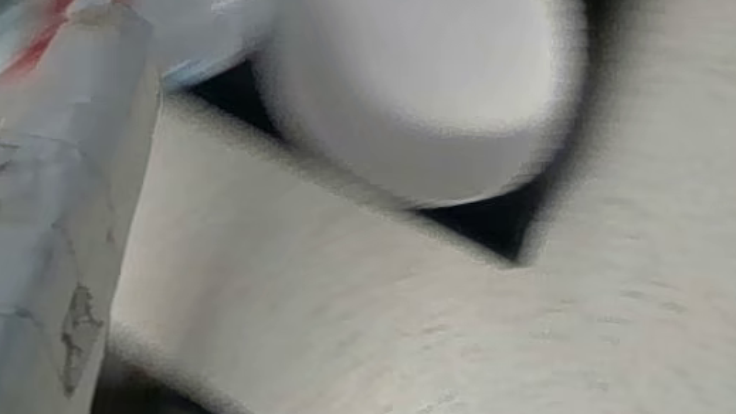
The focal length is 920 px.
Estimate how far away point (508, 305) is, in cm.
29.9
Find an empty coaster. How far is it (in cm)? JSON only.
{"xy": [421, 34], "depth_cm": 27.8}
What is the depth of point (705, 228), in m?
0.265
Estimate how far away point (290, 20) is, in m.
0.289
